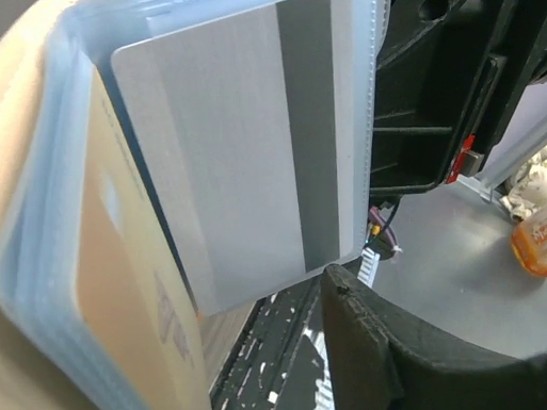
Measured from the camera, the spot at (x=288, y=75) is 9.7 cm away.
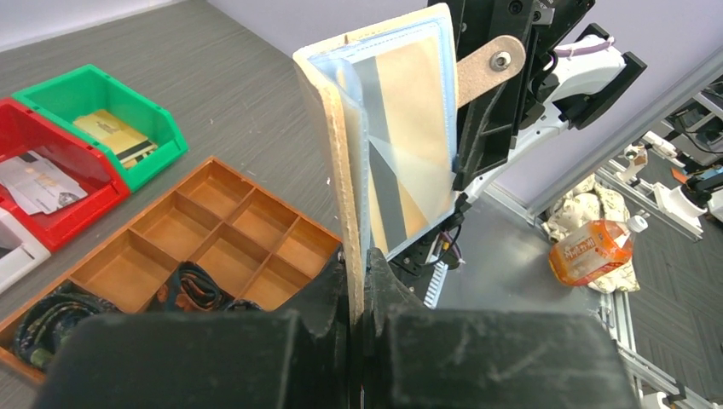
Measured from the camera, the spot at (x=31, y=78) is 58.9 cm away.
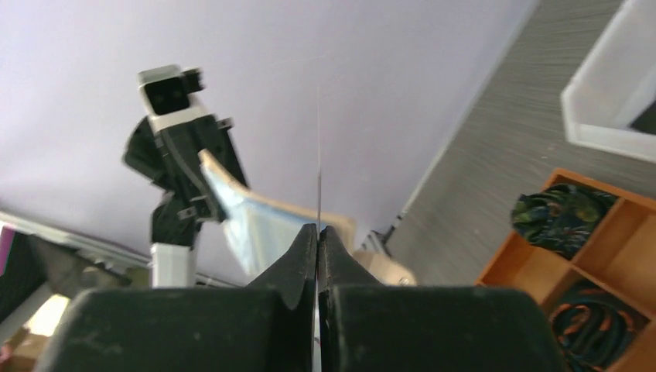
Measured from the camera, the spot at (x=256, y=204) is 23.1 cm away.
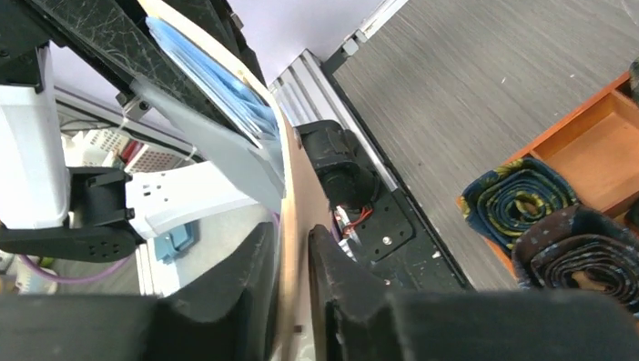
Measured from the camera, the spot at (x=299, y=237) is 12.2 cm away.
